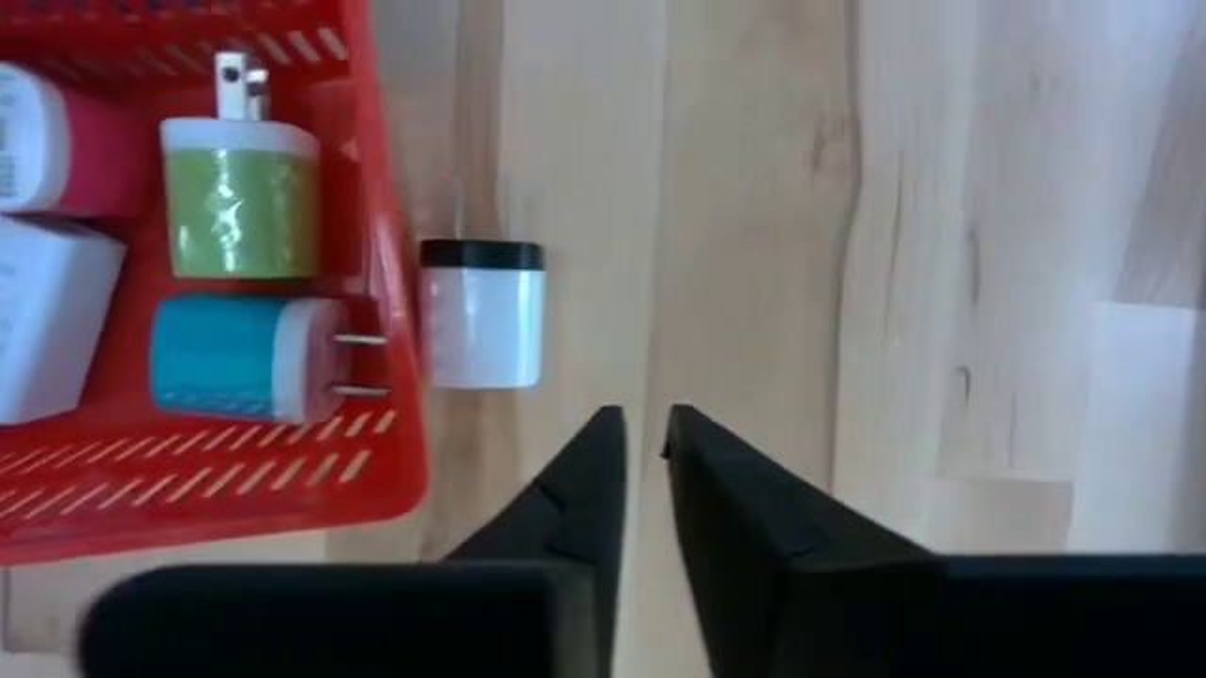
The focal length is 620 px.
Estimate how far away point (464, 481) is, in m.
0.18
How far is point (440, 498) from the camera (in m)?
0.18
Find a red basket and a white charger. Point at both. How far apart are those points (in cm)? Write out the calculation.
Red basket: pixel (127, 477), depth: about 13.7 cm
White charger: pixel (61, 260), depth: about 14.0 cm
Offset in the image plane: about 5.3 cm
Depth offset = 14.0 - 13.7 = 0.3 cm
Straight-line distance = sqrt(offset in the image plane^2 + depth offset^2) = sqrt(5.3^2 + 0.3^2) = 5.3 cm
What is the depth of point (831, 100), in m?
0.17
